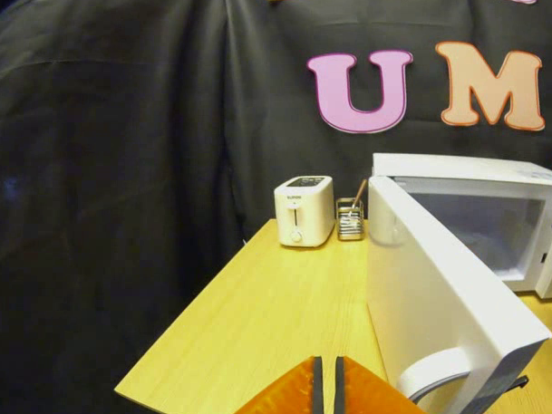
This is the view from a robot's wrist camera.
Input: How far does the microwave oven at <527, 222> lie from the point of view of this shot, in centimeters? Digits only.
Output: 35.2
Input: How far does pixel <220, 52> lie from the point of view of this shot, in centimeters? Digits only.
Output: 81.7
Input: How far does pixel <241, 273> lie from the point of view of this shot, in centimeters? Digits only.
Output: 61.0
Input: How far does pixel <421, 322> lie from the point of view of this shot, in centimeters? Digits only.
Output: 18.0
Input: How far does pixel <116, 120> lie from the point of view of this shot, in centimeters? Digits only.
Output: 56.7
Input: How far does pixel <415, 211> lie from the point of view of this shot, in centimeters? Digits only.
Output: 25.5
